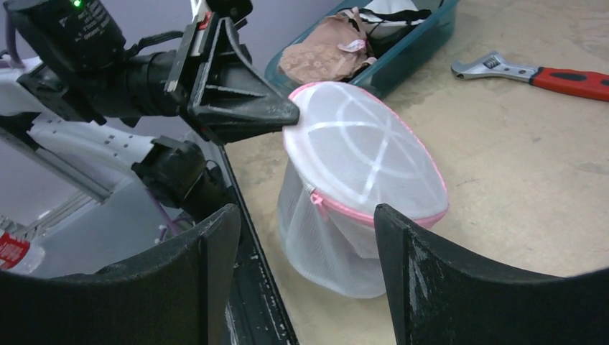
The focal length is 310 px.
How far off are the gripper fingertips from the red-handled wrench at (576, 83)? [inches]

Distance is 16.8 in.

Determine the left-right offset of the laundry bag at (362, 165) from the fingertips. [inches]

Maybe 1.6 in right.

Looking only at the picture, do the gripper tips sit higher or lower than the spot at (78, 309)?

In the picture, the gripper tips appear higher than the spot at (78, 309).

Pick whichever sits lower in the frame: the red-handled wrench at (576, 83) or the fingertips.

In the frame, the fingertips appear lower than the red-handled wrench at (576, 83).

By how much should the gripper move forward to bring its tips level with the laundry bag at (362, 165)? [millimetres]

75 mm in the pointing direction.

